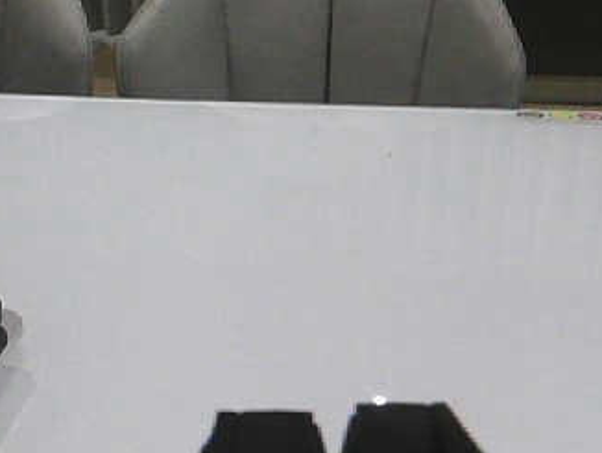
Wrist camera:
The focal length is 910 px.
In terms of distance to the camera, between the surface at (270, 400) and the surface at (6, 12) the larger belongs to the surface at (6, 12).
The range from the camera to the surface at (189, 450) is 41 centimeters.
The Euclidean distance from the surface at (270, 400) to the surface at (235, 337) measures 6 centimeters.
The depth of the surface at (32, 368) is 46 centimeters.
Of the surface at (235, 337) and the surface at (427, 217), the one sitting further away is the surface at (427, 217).
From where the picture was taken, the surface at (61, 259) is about 57 centimeters away.
